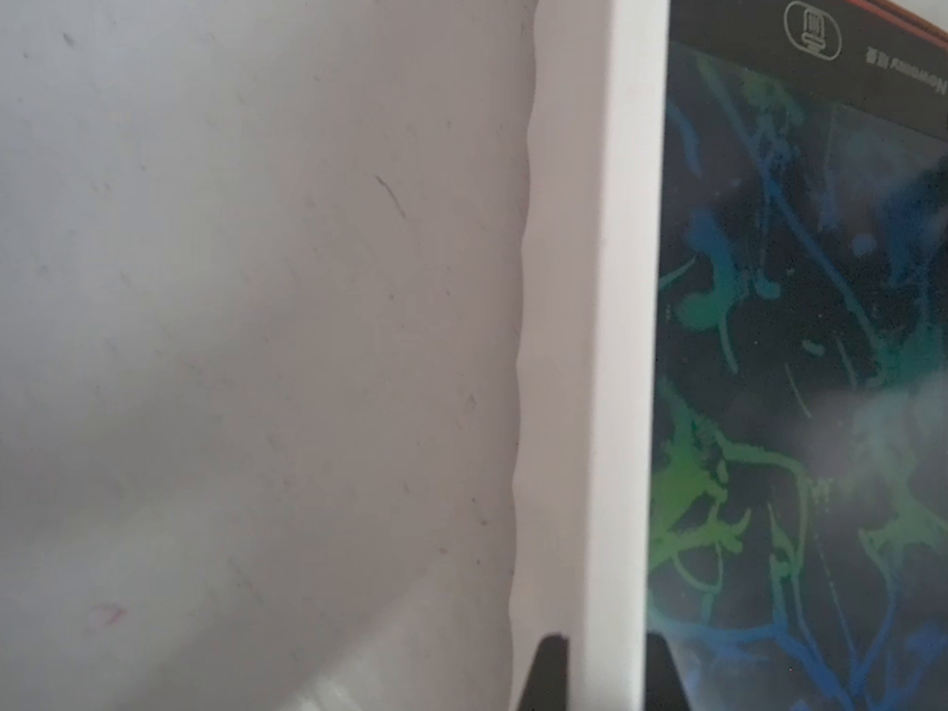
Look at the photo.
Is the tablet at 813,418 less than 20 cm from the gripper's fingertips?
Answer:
Yes.
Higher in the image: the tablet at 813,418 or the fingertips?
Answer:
The tablet at 813,418.
